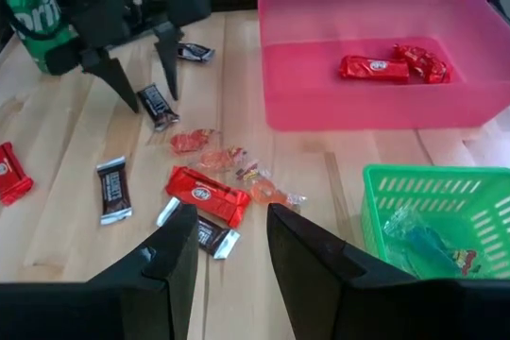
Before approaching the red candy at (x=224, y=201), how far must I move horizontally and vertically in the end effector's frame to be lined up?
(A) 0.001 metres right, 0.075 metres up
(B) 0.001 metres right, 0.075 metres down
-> (B)
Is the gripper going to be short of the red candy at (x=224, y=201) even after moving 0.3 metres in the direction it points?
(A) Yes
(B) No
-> (B)
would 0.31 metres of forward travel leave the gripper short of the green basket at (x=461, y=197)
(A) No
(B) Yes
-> (A)
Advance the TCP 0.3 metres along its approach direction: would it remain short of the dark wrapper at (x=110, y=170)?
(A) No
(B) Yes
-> (A)
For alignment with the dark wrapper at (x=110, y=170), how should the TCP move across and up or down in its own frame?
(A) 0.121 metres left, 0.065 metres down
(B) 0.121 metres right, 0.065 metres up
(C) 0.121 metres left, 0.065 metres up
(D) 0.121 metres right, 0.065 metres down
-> (A)
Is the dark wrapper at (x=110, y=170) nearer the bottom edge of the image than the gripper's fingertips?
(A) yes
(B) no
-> (B)
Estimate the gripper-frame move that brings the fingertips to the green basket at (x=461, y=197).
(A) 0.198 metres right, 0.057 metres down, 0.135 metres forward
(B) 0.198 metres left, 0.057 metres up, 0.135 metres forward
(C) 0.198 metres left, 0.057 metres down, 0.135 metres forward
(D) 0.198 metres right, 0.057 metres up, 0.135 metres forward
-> (A)
